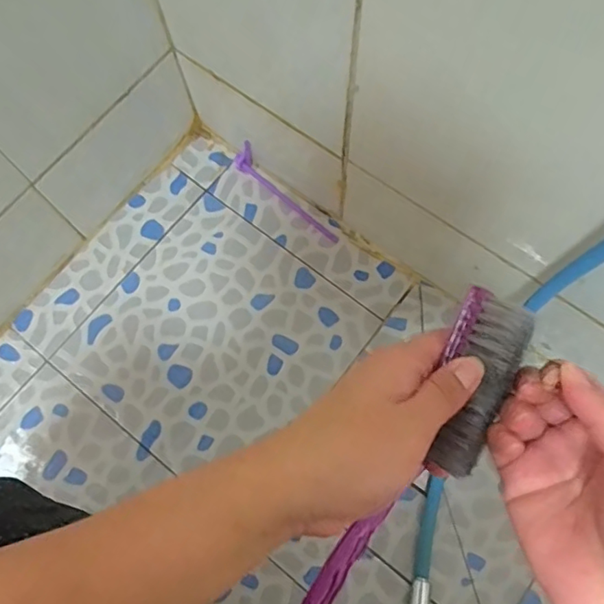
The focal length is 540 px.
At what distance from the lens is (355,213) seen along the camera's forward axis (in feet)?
2.294

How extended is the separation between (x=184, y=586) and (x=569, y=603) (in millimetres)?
165

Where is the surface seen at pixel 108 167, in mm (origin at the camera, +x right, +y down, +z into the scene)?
(-237, -165, 663)

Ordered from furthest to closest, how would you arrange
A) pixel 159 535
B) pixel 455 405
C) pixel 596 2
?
1. pixel 596 2
2. pixel 455 405
3. pixel 159 535

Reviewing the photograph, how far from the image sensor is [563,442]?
0.907 ft

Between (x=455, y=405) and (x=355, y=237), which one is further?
(x=355, y=237)

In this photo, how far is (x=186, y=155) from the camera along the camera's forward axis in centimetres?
76.0

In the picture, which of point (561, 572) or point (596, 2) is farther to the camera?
point (596, 2)

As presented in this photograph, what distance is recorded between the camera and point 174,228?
724 mm

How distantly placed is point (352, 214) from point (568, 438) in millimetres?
466

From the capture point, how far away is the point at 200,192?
0.738m

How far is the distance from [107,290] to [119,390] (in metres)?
0.131

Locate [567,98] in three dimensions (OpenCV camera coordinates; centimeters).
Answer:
(29.3, -22.5, 59.9)

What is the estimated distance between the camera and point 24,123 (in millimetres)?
544

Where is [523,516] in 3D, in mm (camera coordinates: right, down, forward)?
(106, 103, 261)

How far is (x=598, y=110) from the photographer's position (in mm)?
586

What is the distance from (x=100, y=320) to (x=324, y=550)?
1.268 feet

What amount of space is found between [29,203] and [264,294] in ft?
0.941

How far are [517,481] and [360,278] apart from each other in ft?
1.452

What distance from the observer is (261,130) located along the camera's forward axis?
746mm

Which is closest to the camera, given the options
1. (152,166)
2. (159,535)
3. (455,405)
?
(159,535)

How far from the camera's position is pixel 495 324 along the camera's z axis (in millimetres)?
270

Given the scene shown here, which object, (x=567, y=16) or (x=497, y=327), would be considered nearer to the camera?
(x=497, y=327)
